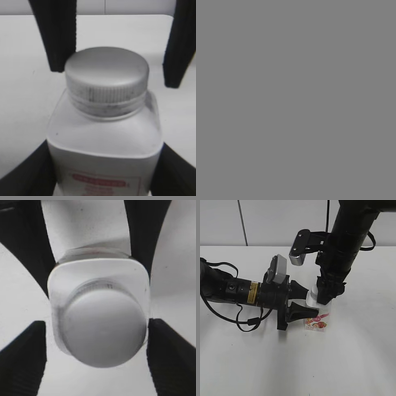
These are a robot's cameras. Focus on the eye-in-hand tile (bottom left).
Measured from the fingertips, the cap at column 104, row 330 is 2.4 cm away.
